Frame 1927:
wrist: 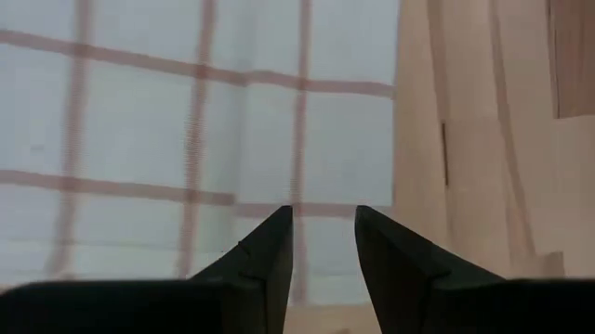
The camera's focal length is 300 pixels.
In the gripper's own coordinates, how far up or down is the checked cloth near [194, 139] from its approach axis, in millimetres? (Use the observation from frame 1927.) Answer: 15 mm up.
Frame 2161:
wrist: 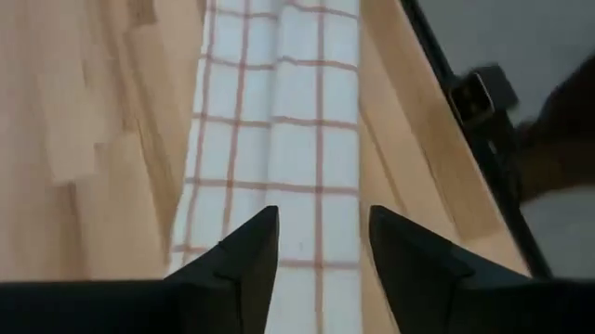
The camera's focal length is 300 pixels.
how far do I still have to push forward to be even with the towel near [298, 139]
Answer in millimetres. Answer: 207 mm.
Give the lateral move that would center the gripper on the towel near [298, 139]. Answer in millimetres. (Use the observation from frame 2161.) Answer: 12 mm left.
